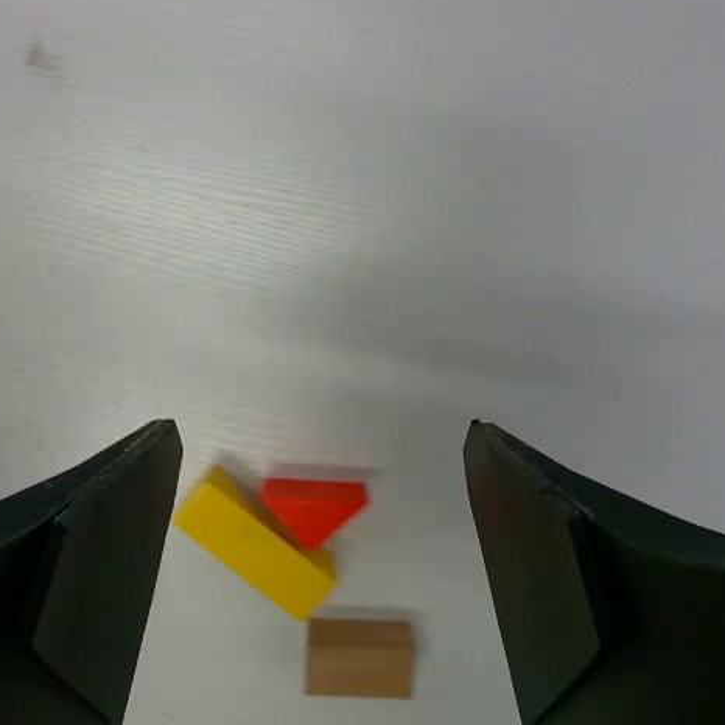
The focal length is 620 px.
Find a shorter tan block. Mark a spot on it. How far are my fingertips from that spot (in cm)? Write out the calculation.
Where the fingertips would meet: pixel (318, 435), depth ≈ 14.9 cm
Shorter tan block: pixel (357, 658), depth ≈ 27.4 cm
Forward = object depth - fingertip depth = 27.4 - 14.9 = 12.5 cm
Right of the fingertips ≈ 1.7 cm
Down from the fingertips ≈ 11.8 cm
Distance = √(forward² + right² + down²) = √(12.5² + 1.7² + 11.8²) = 17.3 cm
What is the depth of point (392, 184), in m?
0.273
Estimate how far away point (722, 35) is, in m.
0.265
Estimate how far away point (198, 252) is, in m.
0.276
